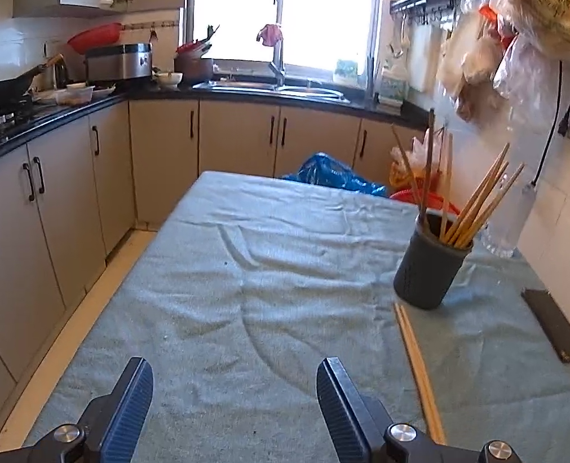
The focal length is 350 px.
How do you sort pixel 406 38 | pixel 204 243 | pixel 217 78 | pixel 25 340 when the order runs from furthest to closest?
pixel 217 78 > pixel 406 38 > pixel 25 340 > pixel 204 243

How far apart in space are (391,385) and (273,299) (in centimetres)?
16.5

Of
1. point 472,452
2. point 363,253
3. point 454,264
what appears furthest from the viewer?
point 363,253

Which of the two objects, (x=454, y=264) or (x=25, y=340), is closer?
(x=454, y=264)

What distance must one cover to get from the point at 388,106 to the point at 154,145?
4.035 feet

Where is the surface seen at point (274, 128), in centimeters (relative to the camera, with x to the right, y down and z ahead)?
(-3.7, -47.3, 154.3)

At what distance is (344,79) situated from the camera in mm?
1940

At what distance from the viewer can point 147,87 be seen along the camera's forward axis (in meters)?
1.533

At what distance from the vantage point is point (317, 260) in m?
0.479

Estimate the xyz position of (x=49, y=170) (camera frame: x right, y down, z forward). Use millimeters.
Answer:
(-769, -229, 950)

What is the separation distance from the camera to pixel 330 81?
1950mm

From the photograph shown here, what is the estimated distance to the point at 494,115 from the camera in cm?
95.5

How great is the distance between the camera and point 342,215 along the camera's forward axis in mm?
623

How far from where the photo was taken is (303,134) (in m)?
1.552

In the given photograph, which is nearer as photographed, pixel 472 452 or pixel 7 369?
pixel 472 452

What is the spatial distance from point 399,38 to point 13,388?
2.381 metres

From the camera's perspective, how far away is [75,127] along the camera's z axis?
1.070 meters

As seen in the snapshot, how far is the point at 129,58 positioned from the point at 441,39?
1.427 meters

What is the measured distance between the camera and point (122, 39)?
1.756 m

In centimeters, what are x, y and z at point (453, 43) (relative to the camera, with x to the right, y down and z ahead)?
(67.9, -74.9, 110.0)

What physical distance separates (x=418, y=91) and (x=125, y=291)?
1.769 meters

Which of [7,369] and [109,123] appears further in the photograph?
[109,123]

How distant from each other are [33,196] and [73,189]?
9.53 inches
